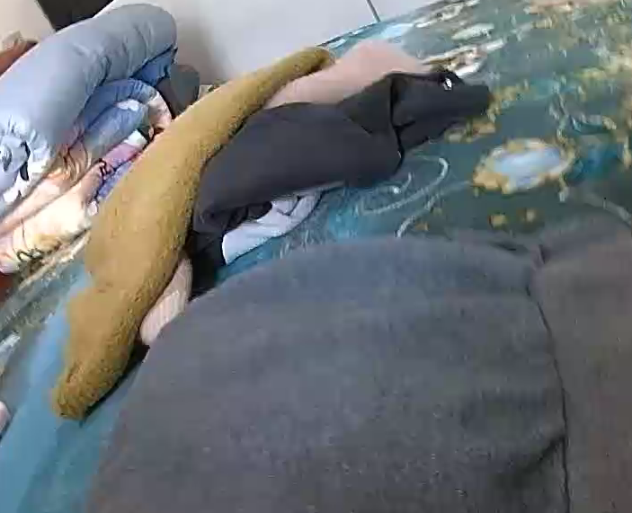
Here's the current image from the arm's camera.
Query: Checking: how far is pixel column 218, row 340 from my camera right now? Roughly is fine.
Result: Pixel column 218, row 340 appears at a camera distance of 0.21 m.
Query: What's the camera depth reading for pixel column 300, row 57? Roughly is fine.
Result: Seen from the camera, pixel column 300, row 57 lies at a depth of 0.57 m.
Query: Quick sanity check: pixel column 547, row 490 more than 0.044 m out from the camera?
Result: yes
